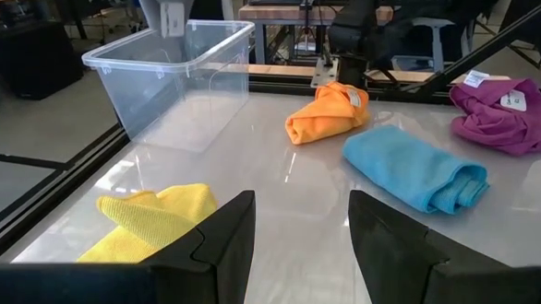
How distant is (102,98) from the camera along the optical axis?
2.95 m

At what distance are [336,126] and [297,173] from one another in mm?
114

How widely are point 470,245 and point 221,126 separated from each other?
394 millimetres

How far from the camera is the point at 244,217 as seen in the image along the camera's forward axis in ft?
0.27

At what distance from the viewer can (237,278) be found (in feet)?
0.25

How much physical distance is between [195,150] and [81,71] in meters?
3.72

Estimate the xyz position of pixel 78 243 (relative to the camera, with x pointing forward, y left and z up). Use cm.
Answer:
(34.2, 21.8, -10.5)

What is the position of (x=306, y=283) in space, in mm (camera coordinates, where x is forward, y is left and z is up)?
(285, -35, -127)

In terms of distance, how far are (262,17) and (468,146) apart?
1.37 meters

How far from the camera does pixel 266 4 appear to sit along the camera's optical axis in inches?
63.70

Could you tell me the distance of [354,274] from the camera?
291 millimetres

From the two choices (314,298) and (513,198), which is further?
(513,198)

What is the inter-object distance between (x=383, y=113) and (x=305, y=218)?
0.991 ft

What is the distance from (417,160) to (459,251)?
14.08 inches

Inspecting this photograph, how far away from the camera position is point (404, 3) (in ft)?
4.95

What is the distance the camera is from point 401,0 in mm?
1513

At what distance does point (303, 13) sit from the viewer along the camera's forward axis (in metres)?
1.50

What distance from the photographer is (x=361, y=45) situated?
0.53 metres

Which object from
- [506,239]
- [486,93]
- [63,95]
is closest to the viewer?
[506,239]

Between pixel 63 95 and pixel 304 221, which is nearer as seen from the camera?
pixel 304 221

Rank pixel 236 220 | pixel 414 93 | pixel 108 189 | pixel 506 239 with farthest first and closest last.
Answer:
pixel 414 93
pixel 108 189
pixel 506 239
pixel 236 220

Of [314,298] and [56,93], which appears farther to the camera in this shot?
[56,93]

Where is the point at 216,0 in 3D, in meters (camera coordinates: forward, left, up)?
(3.415, 0.613, 1.729)
